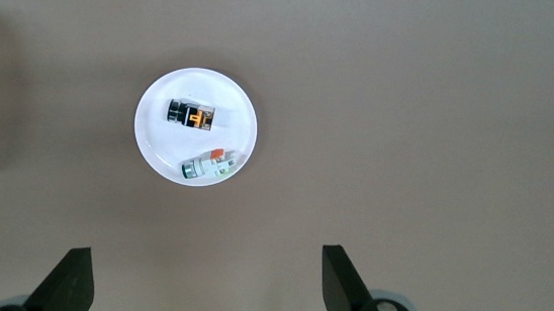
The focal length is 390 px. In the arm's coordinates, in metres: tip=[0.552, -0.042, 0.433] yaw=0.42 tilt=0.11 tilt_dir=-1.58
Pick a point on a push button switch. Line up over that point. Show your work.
Push button switch: at (210, 165)
Spot straight below the gripper: (236, 90)
Offset right in the picture ≈ -0.038 m
Offset up in the picture ≈ -0.110 m
Picture right, in the arm's axes = (cos(yaw), sin(yaw)) = (cos(0.42), sin(0.42)) = (0.913, 0.408)
Picture up, in the arm's axes = (-sin(yaw), cos(yaw)) = (-0.408, 0.913)
Move = offset right * picture right + offset up * picture up = -0.038 * (0.913, 0.408) + (-0.110) * (-0.408, 0.913) = (0.010, -0.116) m
Goal = tip + move = (0.552, -0.042) + (0.010, -0.116) = (0.562, -0.158) m
Length of the move = sqrt(0.010^2 + (-0.116)^2) = 0.116 m
Lined up to begin with (within 0.02 m)? 0.116 >= 0.02, so no
